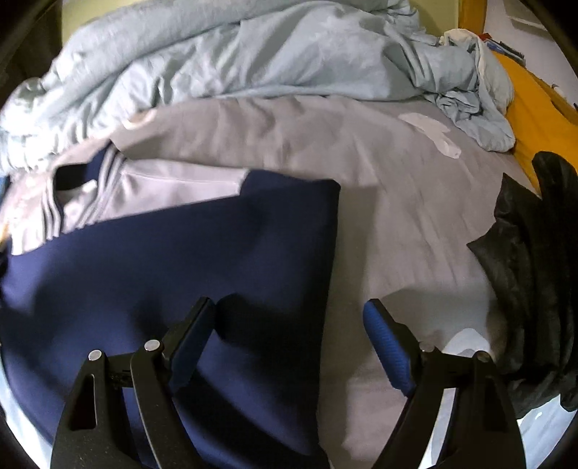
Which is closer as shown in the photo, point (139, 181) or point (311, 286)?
point (311, 286)

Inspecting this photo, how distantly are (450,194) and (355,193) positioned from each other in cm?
11.0

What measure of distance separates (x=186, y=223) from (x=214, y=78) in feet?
0.807

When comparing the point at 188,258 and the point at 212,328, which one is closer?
the point at 212,328

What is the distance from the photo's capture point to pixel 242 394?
0.289 ft

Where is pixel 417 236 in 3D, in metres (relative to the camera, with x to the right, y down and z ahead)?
(0.099, -0.003, 0.150)

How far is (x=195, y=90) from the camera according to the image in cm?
25.0

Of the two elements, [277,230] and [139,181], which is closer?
[277,230]

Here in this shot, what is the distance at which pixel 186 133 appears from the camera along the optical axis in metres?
0.229

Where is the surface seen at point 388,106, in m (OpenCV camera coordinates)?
(0.160, -0.212, 0.281)

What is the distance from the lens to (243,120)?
0.772ft

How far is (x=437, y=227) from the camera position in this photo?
0.155 metres

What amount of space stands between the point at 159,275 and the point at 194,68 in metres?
0.294

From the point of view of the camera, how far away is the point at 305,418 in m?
0.083

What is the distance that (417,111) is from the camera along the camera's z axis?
0.958 feet

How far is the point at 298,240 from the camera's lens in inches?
5.11

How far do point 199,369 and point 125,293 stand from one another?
0.230ft
